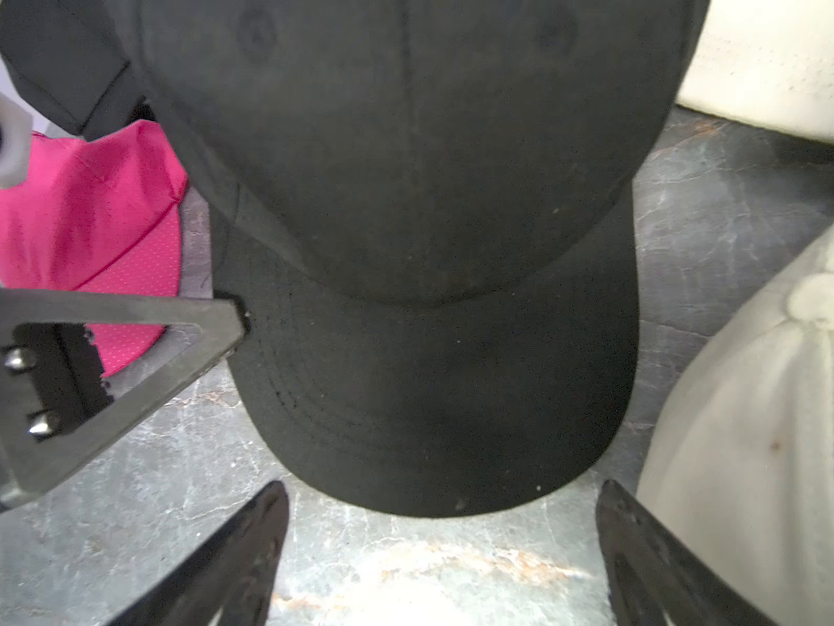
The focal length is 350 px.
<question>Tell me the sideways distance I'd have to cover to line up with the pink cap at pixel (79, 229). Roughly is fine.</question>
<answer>10 inches left</answer>
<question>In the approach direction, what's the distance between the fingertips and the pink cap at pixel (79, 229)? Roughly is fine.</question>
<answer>7 inches</answer>
